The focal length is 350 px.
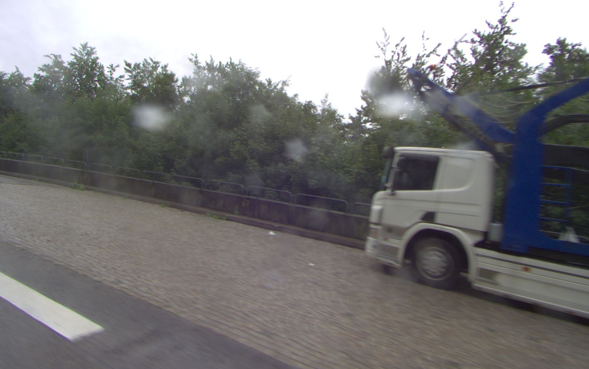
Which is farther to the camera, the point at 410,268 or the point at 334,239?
the point at 334,239

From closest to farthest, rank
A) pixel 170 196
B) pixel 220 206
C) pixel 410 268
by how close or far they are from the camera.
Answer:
pixel 410 268
pixel 220 206
pixel 170 196

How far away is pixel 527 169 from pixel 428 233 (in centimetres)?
199

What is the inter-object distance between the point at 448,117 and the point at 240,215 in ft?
24.8

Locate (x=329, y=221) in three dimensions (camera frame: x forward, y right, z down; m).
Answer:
(11.63, 1.15, 1.17)

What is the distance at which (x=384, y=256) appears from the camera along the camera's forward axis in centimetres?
728

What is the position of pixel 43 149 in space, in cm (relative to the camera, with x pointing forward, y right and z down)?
(2724, -2025, -271)

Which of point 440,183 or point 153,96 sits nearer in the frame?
point 440,183

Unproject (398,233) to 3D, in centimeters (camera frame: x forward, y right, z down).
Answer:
(732, 214, 96)

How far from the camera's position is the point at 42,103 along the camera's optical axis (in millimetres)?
38265

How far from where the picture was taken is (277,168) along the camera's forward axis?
56.0ft

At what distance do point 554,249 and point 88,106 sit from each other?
27413 mm

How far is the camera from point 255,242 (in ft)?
28.4

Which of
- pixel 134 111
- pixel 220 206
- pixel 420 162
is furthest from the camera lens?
pixel 134 111

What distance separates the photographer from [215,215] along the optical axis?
12.8 m

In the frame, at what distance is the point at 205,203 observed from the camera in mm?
14010

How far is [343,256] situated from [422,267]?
2.30m

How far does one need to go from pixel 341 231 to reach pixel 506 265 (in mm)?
5597

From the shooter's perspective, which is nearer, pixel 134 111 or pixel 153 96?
pixel 134 111

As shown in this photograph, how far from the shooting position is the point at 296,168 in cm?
1666

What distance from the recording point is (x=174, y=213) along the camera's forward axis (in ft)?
40.1

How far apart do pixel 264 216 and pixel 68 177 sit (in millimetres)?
12326

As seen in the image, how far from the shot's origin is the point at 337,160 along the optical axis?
16753mm
